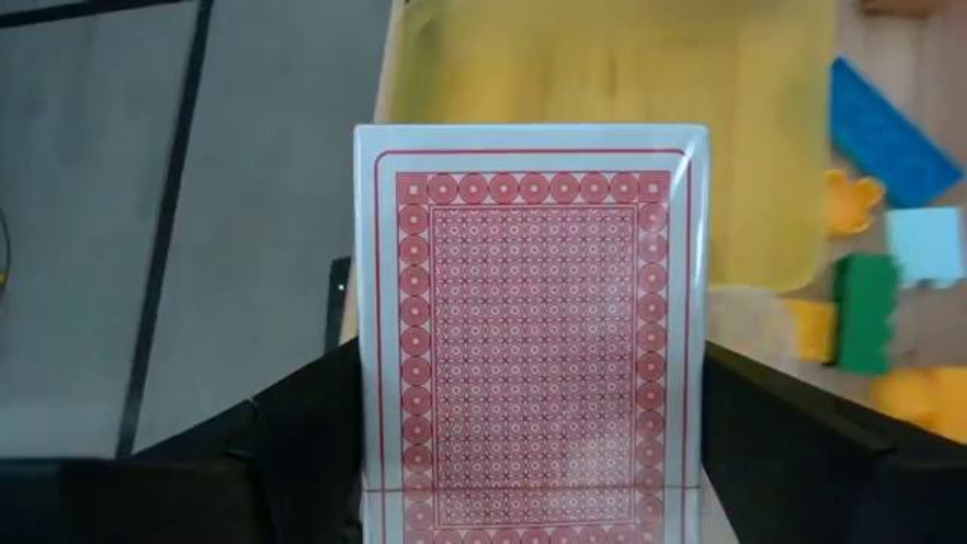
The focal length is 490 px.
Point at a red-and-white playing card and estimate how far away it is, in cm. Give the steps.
Location: (528, 316)
Edge pixels: (360, 333), (703, 333)
Size in pixels = 703 − 360 = 343 px
True size ≈ 6.4 cm
Distance from the camera = focal length × true size / size in pixels = 490 × 6.4 / 343 = 9.1 cm
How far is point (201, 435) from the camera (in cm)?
6.3
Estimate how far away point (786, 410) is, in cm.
7.1
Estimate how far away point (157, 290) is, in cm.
164.3
